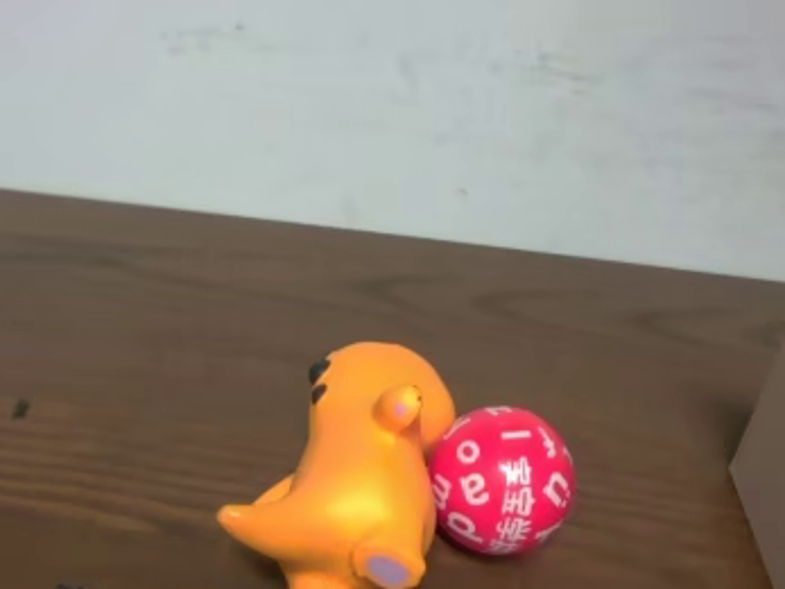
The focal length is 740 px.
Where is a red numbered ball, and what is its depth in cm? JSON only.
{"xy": [503, 467], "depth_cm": 29.1}
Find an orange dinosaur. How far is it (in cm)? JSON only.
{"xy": [340, 522], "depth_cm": 25.3}
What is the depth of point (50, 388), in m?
0.389
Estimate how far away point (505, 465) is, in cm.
29.2
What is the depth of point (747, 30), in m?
0.520
